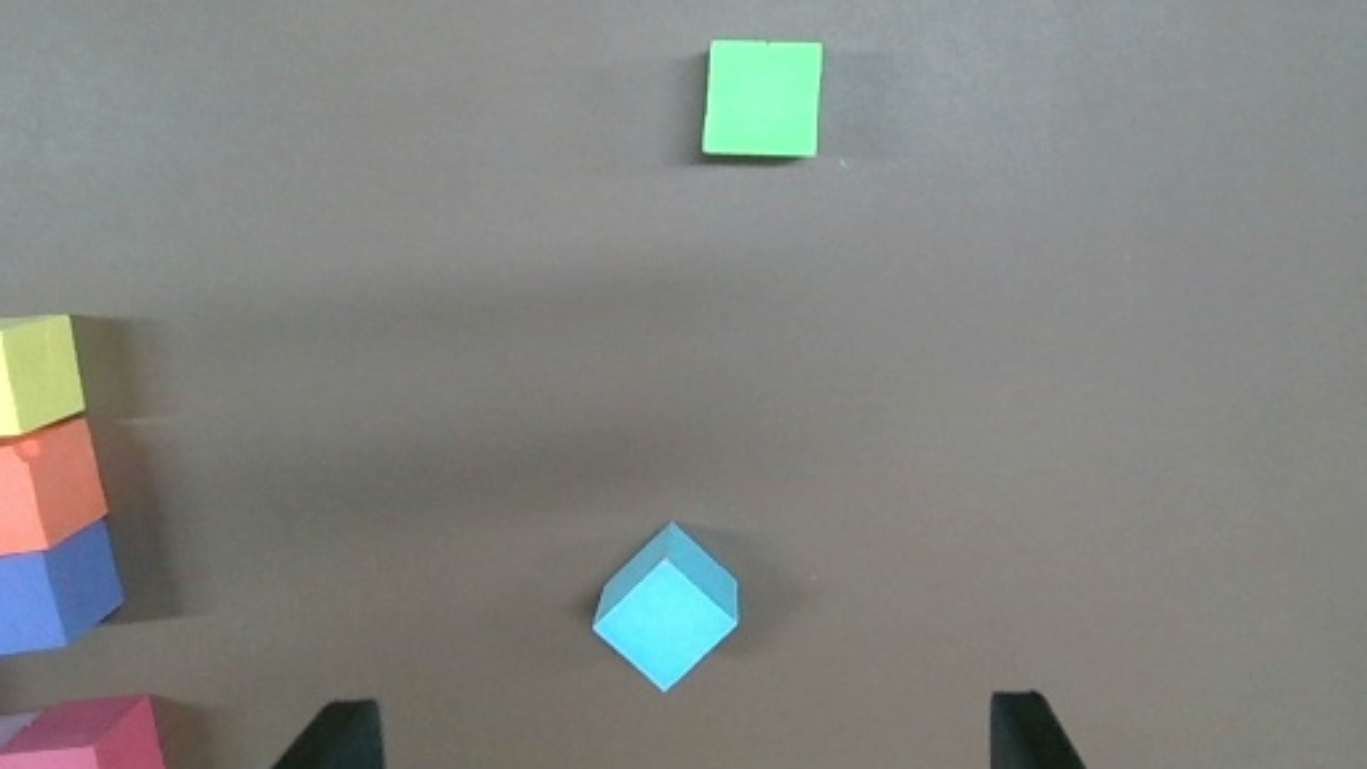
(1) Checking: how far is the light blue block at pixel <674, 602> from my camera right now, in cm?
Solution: 59.1 centimetres
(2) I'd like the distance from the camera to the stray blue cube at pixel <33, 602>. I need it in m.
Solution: 0.578 metres
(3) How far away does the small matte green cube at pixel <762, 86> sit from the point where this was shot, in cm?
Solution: 53.9 centimetres
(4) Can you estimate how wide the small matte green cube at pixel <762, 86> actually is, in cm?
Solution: 5.7 centimetres
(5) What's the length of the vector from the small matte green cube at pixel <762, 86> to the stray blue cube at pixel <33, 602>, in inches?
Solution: 19.7 inches
